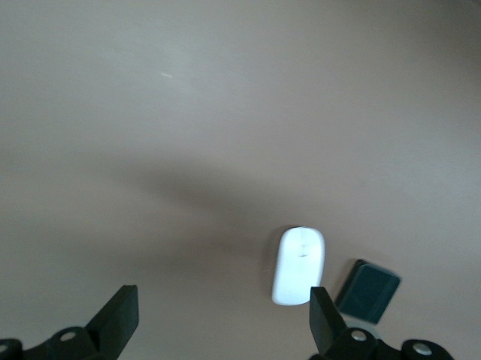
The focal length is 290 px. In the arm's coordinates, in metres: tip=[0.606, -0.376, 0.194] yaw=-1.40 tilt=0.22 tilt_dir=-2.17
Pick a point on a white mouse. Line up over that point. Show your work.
White mouse: pixel (299, 266)
Going straight down, the gripper lands at: (208, 195)
Error right in the image ≈ 0.115 m
Error up in the image ≈ -0.100 m
Image right, in the arm's axes = (cos(yaw), sin(yaw)) = (cos(-1.40), sin(-1.40)) = (0.170, -0.985)
Image up, in the arm's axes = (-sin(yaw), cos(yaw)) = (0.985, 0.170)
Move = error right × image right + error up × image up = 0.115 × (0.170, -0.985) + (-0.100) × (0.985, 0.170) = (-0.079, -0.130) m
Target = tip + move = (0.606, -0.376) + (-0.079, -0.130) = (0.527, -0.506) m
Distance to move = √((-0.079)² + (-0.130)²) = 0.152 m
Lined up before the move (within 0.02 m)? 0.152 ≥ 0.02, so no
